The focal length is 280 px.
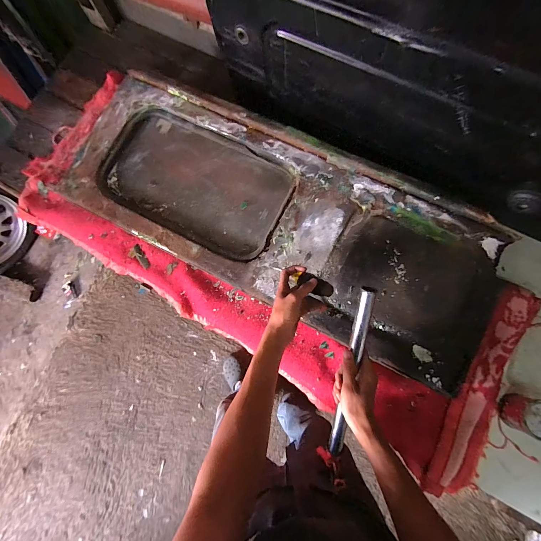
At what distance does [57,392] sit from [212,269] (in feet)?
3.967

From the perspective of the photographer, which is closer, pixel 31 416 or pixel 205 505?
pixel 205 505

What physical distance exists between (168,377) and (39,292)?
0.879 metres

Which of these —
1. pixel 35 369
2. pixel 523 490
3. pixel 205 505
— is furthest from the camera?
pixel 35 369

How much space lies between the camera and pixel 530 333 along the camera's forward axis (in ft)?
2.117

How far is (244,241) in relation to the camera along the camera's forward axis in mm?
654

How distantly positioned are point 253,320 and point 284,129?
448 millimetres

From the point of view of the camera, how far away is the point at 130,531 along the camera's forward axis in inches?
46.15

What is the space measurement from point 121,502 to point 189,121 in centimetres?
150.0

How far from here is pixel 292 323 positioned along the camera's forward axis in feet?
1.614

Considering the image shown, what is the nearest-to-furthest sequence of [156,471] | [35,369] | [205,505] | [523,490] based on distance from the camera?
[205,505] < [523,490] < [156,471] < [35,369]

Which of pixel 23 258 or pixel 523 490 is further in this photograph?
pixel 23 258

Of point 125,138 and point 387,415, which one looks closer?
point 387,415

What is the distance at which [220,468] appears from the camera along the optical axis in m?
0.346

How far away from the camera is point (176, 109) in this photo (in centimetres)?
70.4

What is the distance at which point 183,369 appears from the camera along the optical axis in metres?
1.293

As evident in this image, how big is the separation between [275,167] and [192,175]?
0.674ft

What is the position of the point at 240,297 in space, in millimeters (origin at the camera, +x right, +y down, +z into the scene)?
(-73, 64, 682)

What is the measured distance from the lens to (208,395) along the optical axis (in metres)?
1.270

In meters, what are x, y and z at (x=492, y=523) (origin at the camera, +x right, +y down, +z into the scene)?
(0.866, 0.987, 1.109)

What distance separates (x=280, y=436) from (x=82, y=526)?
90.3 cm

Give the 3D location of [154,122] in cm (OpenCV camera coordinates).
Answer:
(-29.3, -37.3, 71.6)

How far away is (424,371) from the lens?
0.555 metres
